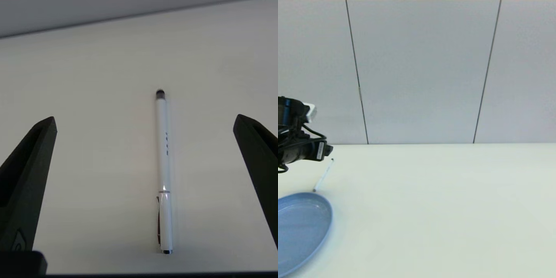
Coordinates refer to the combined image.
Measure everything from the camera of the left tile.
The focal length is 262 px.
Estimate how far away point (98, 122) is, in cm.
25.5
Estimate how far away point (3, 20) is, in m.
0.285
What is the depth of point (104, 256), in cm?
21.9
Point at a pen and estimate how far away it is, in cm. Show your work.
Position in the image: (164, 173)
Opposite edges: (162, 89), (165, 253)
Size in the image = sqrt((165 - 162)**2 + (253 - 89)**2) = 164 px
Real size ~ 14.3 cm
Depth = focal length * real size / size in the image = 262 * 14.3 / 164 = 22.8 cm
